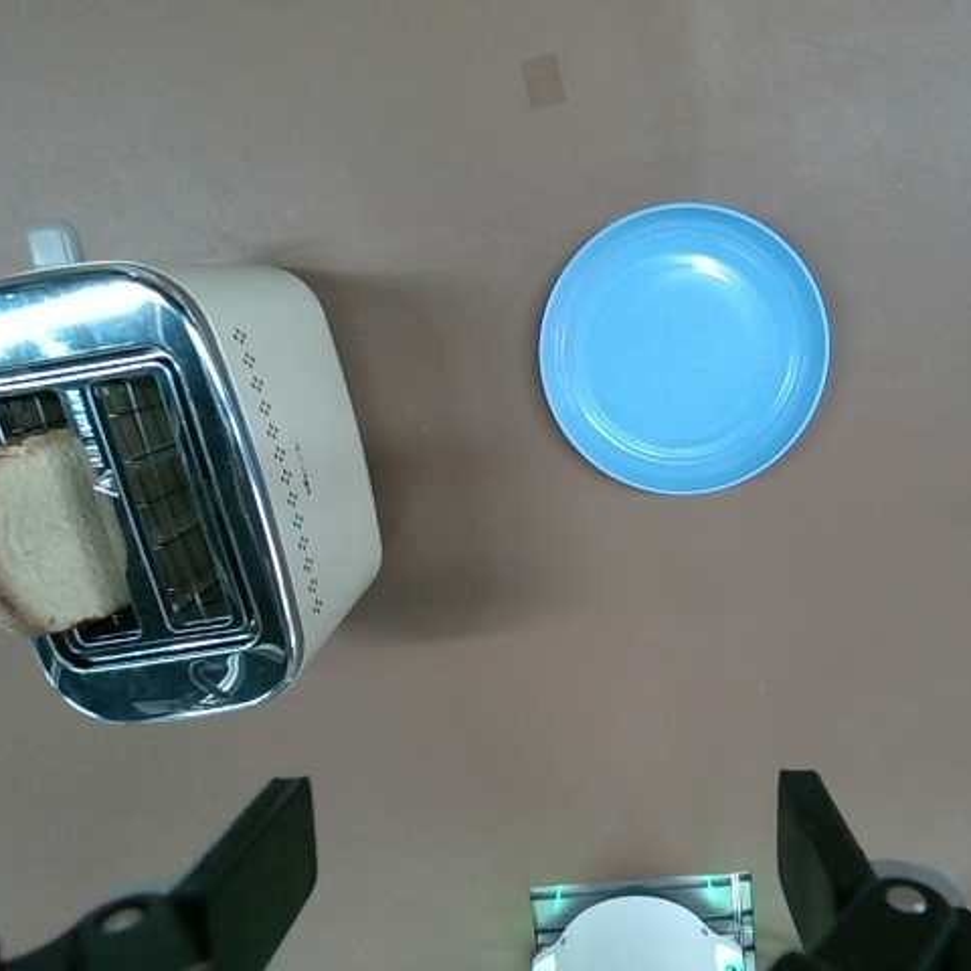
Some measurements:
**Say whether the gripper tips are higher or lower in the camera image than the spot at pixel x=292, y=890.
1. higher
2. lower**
1

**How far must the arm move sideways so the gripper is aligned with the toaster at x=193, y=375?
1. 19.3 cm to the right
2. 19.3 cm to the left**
2

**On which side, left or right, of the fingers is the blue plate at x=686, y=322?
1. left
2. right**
2

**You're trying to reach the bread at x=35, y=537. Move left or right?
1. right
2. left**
2

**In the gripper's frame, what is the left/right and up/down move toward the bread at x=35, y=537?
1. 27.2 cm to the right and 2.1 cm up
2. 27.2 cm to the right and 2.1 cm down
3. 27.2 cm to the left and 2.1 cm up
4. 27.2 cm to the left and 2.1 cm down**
3

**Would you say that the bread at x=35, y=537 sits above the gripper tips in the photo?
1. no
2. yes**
2

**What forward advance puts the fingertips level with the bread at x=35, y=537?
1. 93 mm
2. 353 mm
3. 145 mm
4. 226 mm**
4

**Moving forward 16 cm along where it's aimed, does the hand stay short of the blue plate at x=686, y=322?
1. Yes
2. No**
1

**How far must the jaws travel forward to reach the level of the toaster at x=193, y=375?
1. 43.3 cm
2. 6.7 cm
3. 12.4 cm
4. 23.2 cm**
4

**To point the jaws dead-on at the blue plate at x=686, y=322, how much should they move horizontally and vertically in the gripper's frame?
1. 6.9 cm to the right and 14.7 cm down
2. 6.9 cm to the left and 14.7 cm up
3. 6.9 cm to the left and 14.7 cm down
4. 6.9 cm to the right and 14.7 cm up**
4

